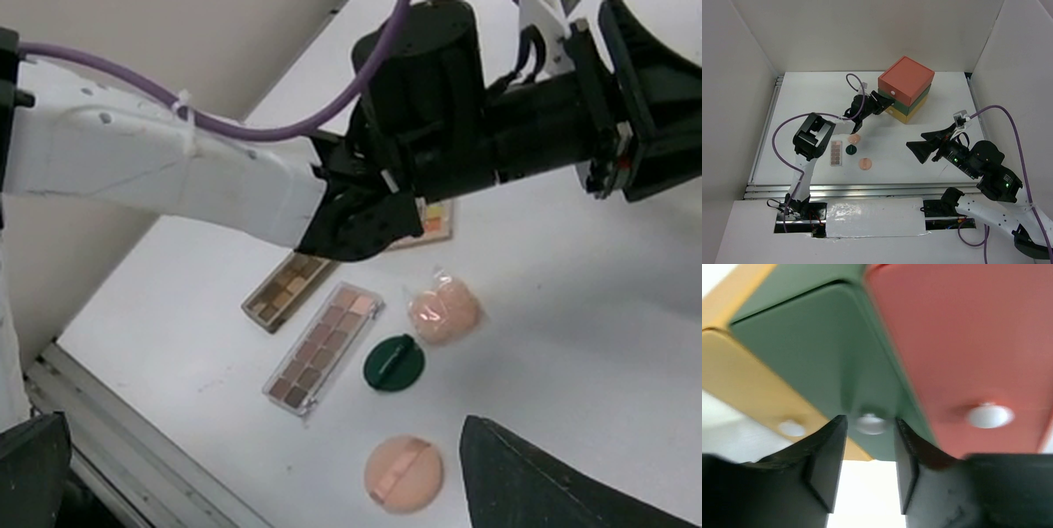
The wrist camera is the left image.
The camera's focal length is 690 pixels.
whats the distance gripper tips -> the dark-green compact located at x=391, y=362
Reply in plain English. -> The dark-green compact located at x=391, y=362 is 17.1 inches away.
